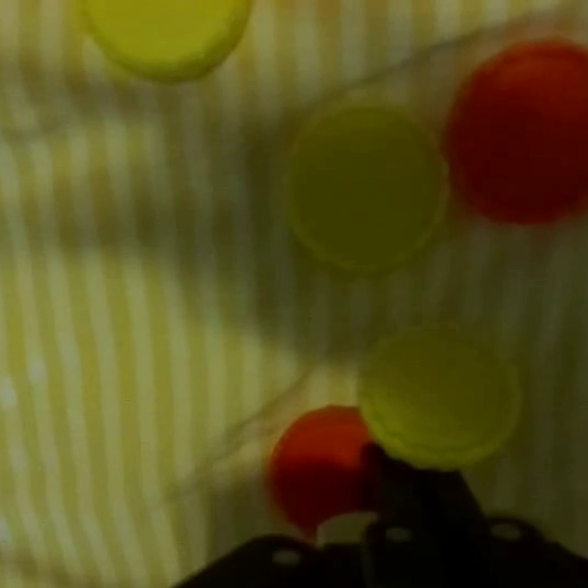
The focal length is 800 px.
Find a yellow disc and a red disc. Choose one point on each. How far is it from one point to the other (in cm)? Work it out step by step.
Yellow disc: at (367, 171), depth ≈ 15.3 cm
Red disc: at (319, 451), depth ≈ 17.0 cm
Difference across the image ≈ 5.5 cm
Depth difference = 17.0 − 15.3 = 1.7 cm
Distance = √(difference across the image² + depth difference²) = √(5.5² + 1.7²) = 5.8 cm
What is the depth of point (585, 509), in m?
0.17
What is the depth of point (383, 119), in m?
0.15
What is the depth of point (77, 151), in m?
0.16
